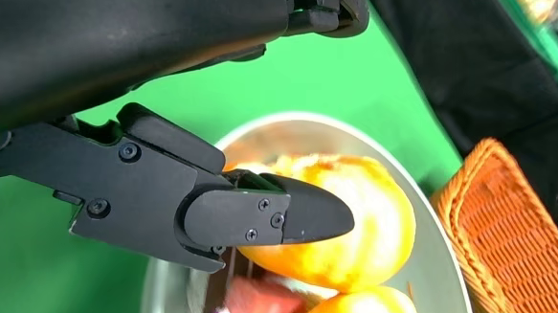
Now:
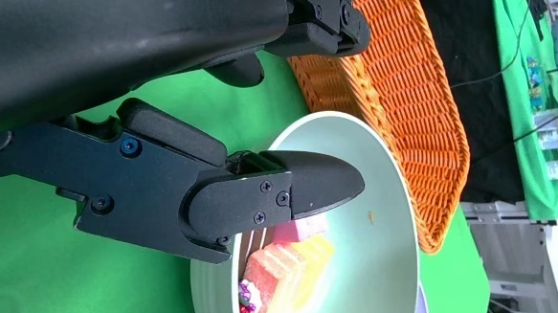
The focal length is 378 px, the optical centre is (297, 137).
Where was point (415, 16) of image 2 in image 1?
[528, 202]
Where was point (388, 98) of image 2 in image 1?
[512, 288]
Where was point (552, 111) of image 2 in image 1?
out of view
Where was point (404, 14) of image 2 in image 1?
[514, 200]
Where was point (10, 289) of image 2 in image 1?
out of view
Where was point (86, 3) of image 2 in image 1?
on the gripper
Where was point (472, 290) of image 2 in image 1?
out of view
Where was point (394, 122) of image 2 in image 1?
out of view
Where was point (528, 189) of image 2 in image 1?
out of view
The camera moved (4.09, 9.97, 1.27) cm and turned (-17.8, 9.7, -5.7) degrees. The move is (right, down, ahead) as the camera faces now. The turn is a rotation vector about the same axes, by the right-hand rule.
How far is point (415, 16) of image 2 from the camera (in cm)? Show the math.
Same point in image 1: (528, 202)
Lens distortion: small
Corrected for the turn = (528, 202) rotated by (17.8, -9.7, 5.7) degrees = (444, 101)
Shift in y = 101 - 16 = 85 px
Pixels from centre = 101 - 137 = -36 px
Depth = (focal length · move down - pixels from centre · move ahead) / shift = (378 · 9.97 - (-36) · 1.27) / 85 = (3768.66 - (-45.72)) / 85 = 3814.38 / 85 = 44.9 cm
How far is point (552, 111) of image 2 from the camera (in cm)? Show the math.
Same point in image 1: out of view, so can't triangulate
Depth ≈ 84.5 cm
